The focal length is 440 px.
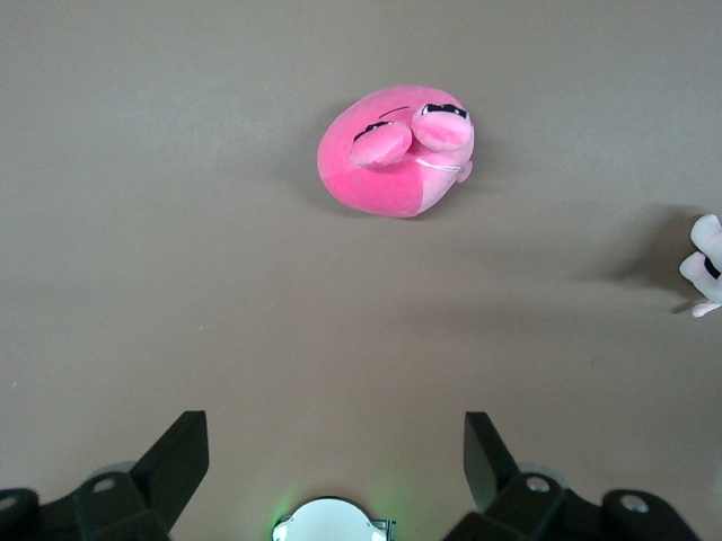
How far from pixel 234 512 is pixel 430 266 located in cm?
51.7

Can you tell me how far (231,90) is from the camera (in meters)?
0.58

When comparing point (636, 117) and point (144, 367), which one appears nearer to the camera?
point (636, 117)

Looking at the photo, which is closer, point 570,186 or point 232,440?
point 570,186

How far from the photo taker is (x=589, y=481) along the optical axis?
0.69m

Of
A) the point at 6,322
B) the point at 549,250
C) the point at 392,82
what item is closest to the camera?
the point at 392,82

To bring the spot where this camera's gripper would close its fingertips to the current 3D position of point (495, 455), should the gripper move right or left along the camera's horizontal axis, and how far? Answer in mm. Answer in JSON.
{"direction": "right", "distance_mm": 47}

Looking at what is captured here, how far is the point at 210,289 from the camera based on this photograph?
63.5 cm

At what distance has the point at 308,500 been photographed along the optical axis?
0.71 meters

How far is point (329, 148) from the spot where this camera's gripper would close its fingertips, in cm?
39.9

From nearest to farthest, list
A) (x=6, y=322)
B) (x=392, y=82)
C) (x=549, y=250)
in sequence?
(x=392, y=82)
(x=549, y=250)
(x=6, y=322)

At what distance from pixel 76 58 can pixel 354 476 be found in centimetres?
72.1

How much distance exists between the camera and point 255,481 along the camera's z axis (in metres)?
0.70

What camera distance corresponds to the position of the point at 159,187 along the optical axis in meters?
0.61

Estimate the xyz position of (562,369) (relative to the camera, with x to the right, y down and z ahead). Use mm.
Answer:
(295, 140, 647)

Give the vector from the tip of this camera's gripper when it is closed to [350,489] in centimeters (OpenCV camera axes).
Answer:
(-1.2, 28.3, 53.6)

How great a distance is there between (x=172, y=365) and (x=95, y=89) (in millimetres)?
402

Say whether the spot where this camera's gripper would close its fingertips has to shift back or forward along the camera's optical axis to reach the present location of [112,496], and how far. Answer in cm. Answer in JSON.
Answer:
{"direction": "back", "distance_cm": 6.3}

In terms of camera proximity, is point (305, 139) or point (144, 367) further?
point (144, 367)

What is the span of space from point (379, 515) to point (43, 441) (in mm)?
556

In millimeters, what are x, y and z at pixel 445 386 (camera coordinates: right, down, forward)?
(121, 167, 656)

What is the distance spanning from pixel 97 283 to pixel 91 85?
0.28 meters

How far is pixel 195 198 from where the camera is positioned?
0.61 meters

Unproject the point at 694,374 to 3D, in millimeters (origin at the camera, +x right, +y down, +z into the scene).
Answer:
(491, 148, 644)

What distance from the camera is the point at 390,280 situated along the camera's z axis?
2.047 feet

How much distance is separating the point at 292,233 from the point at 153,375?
1.025 feet

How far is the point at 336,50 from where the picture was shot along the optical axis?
0.56 meters
